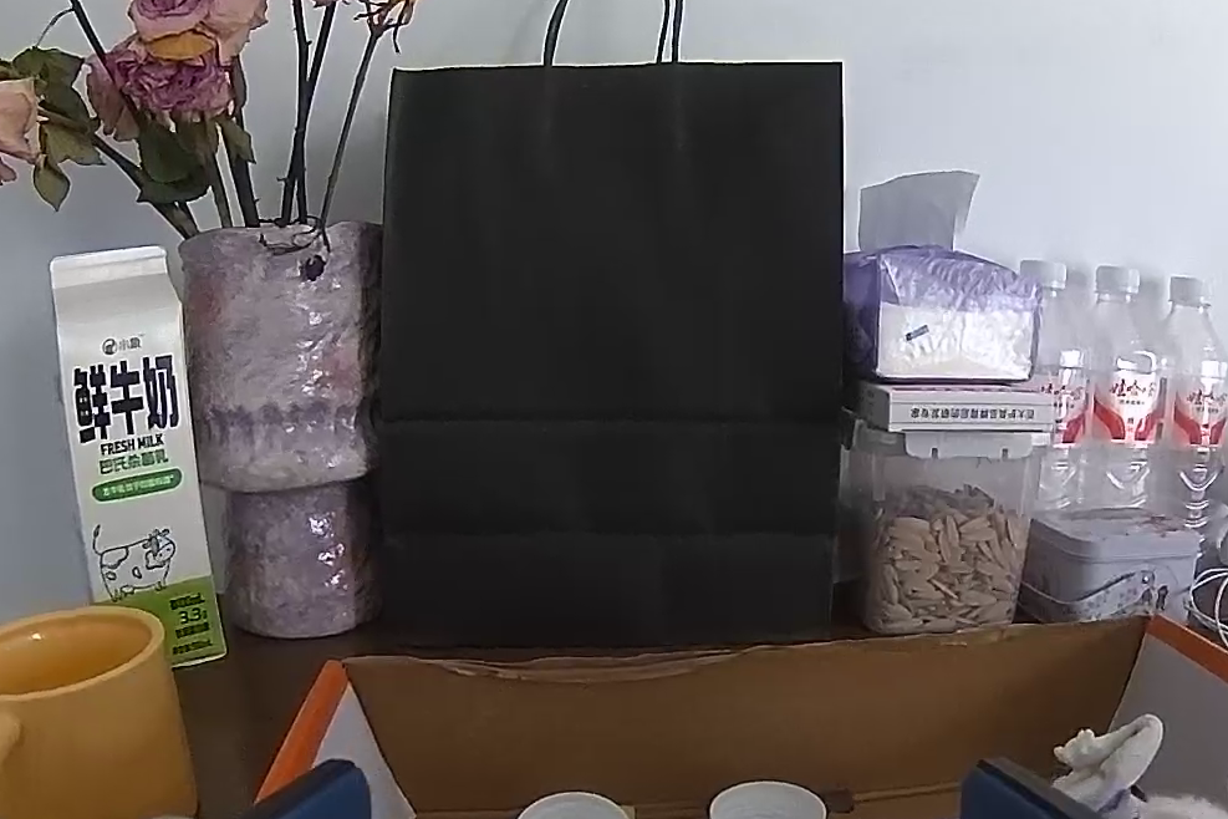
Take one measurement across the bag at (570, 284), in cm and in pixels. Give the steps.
Real size ~ 24.4 cm
Edge pixels: (384, 282), (839, 287)
Size in the image = sqrt((839 - 384)**2 + (287 - 282)**2) = 455 px
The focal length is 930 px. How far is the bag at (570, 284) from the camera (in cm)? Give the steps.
Distance = focal length * real size / size in the image = 930 * 24.4 / 455 = 49.9 cm
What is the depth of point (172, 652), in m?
0.46
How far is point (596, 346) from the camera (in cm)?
48.8
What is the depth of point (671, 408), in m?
0.50
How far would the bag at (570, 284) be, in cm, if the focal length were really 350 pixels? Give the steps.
Distance = focal length * real size / size in the image = 350 * 24.4 / 455 = 18.8 cm
